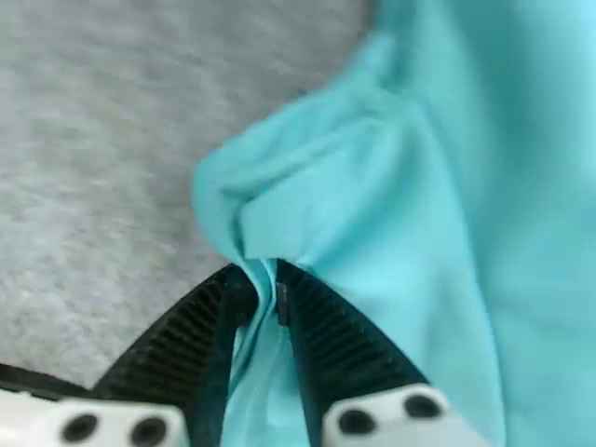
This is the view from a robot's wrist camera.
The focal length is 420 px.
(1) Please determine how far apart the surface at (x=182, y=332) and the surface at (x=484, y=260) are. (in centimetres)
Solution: ~7.9 centimetres
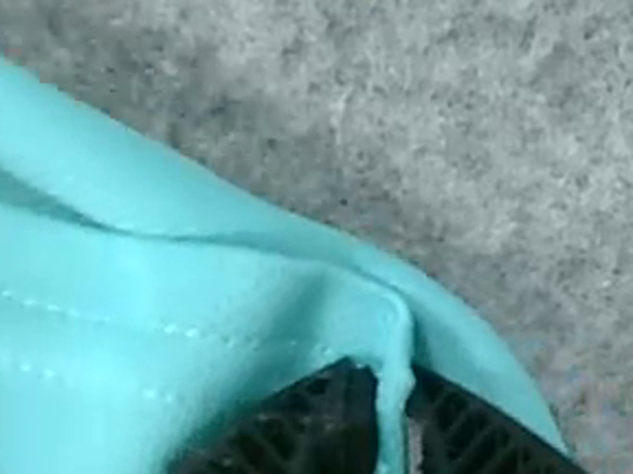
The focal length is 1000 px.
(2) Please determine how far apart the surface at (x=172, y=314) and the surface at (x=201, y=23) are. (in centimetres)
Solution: ~3.7 centimetres
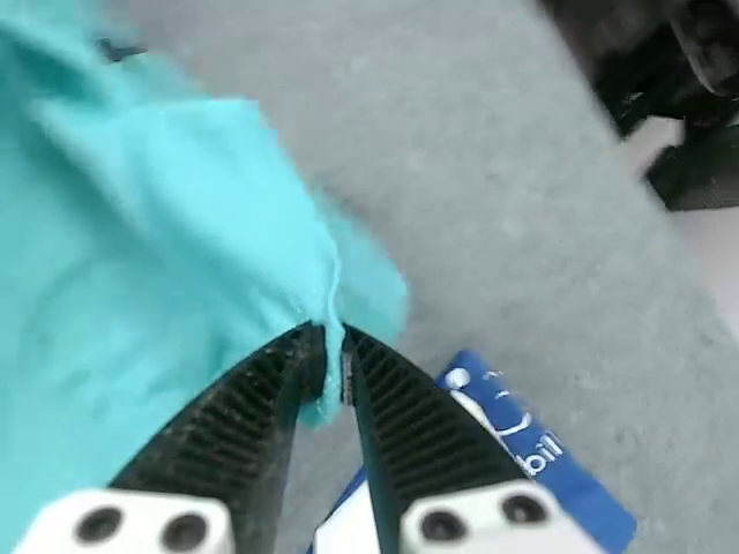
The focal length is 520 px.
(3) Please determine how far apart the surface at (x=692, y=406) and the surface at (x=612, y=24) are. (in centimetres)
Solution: ~102.8 centimetres
